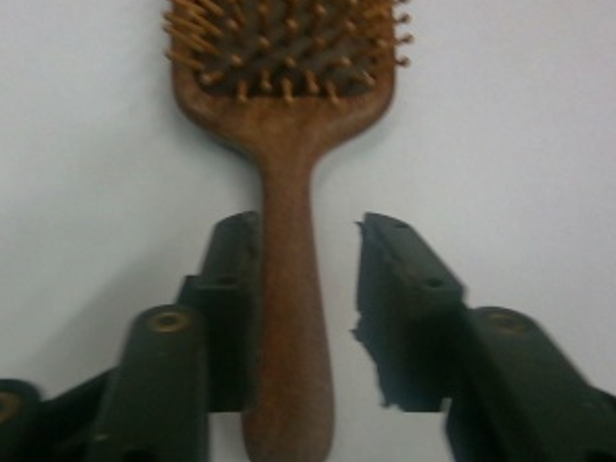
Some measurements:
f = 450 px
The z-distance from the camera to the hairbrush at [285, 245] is 14.8 cm.
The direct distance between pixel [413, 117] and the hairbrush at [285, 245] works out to 7.7 cm.
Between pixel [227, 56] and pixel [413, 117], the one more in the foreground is pixel [227, 56].
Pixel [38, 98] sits 16.3 cm from the camera.
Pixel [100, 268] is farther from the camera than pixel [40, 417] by 10.2 cm.
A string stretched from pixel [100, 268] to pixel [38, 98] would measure 7.1 cm.
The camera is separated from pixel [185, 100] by 15.4 cm.
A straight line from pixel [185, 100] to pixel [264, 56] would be 3.1 cm long.
